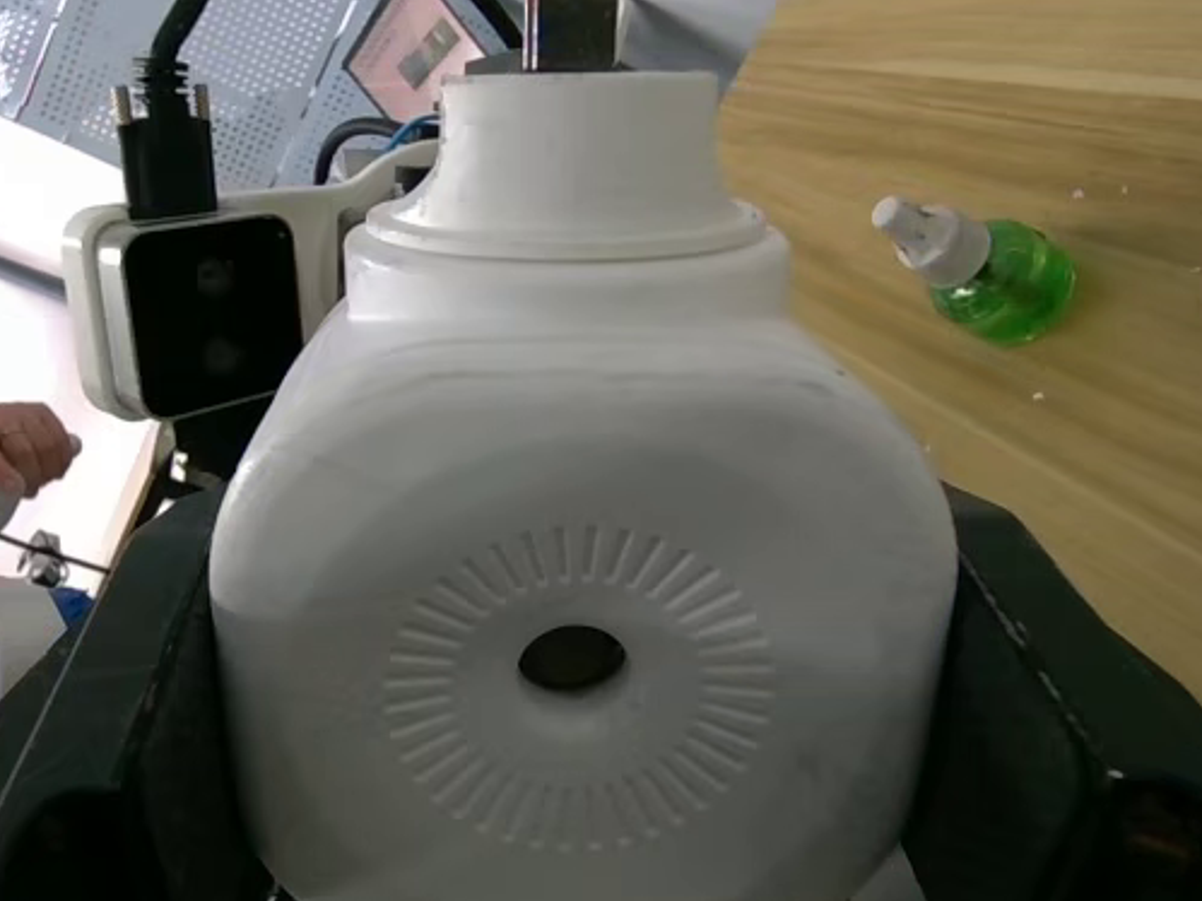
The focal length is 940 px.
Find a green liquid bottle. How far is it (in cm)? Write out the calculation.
Position in the image: (1000, 275)
Edges: (902, 262), (1070, 294)
Size in the image = √((1070 - 902)² + (294 - 262)²) = 171 px
Actual size ≈ 6.4 cm
Depth = focal length · actual size / size in the image = 940 · 6.4 / 171 = 35.2 cm
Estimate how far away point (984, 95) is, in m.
0.428
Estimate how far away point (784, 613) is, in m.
0.068
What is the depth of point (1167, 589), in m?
0.288
